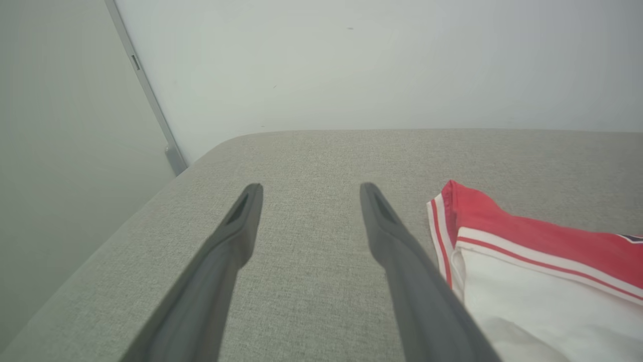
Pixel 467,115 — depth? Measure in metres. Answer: Approximately 0.588 m.
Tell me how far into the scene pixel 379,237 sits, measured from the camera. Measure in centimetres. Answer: I'd say 7.9 cm.
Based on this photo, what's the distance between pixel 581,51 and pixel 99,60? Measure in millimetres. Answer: Roughly 1116 mm in a straight line.
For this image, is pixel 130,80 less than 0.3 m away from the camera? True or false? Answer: false
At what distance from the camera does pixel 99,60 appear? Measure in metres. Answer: About 0.598 m.
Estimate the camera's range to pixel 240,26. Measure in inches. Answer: Its depth is about 23.3 in.
